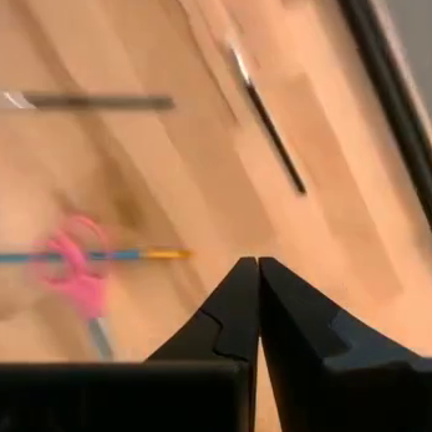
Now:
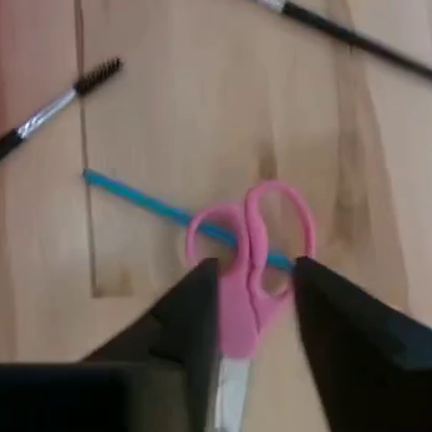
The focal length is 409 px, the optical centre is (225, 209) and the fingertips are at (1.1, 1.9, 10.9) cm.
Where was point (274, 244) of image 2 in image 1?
[87, 248]
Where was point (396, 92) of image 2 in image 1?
[127, 123]
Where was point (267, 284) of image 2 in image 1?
[92, 272]
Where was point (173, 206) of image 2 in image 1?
[18, 252]
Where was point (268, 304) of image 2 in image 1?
[96, 283]
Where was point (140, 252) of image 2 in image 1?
[10, 286]
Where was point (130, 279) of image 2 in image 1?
[12, 303]
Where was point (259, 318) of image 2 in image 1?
[94, 292]
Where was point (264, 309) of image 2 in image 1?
[97, 286]
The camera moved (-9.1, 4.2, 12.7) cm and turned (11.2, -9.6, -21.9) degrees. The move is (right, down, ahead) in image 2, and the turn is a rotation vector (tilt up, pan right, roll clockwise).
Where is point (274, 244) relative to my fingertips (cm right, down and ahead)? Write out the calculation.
Match in image 1: (87, 248)
Lens distortion: small
Corrected for the turn = (87, 248) rotated by (-11.2, 9.6, 21.9) degrees = (137, 284)
Parallax in x = 137 - 274 = -137 px
Pixels from centre = 137 - 225 = -88 px
Depth = (focal length * move right - pixels from centre * move ahead) / parallax = (409 * (-9.1) - (-88) * 12.7) / (-137) = (-3721.9 - (-1117.6)) / (-137) = -2604.3 / (-137) = 19.0 cm
Right of the camera = (x - centre x) * depth / focal length = (274 - 225) * 19.0 / 409 = 2.3 cm
Down from the camera = (y - centre y) * depth / focal length = (244 - 209) * 19.0 / 409 = 1.6 cm
From the fingertips = (right, down, depth) - fingertips = (2.3, 1.6, 19.0) - (1.1, 1.9, 10.9) = (1.2, -0.3, 8.1) cm
Would the fingertips close on that exact spot? no
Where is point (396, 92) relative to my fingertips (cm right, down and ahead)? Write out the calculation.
Match in image 1: (127, 123)
Lens distortion: small
Corrected for the turn = (127, 123) rotated by (-11.2, 9.6, 21.9) degrees = (220, 187)
Parallax in x = 220 - 396 = -176 px
Pixels from centre = 220 - 225 = -5 px
Depth = (focal length * move right - pixels from centre * move ahead) / parallax = (409 * (-9.1) - (-5) * 12.7) / (-176) = (-3721.9 - (-63.5)) / (-176) = -3658.4 / (-176) = 20.8 cm
Right of the camera = (x - centre x) * depth / focal length = (396 - 225) * 20.8 / 409 = 8.7 cm
Down from the camera = (y - centre y) * depth / focal length = (92 - 209) * 20.8 / 409 = -6.0 cm
From the fingertips = (right, down, depth) - fingertips = (8.7, -6.0, 20.8) - (1.1, 1.9, 10.9) = (7.6, -7.9, 9.9) cm
Would the fingertips close on that exact spot? no
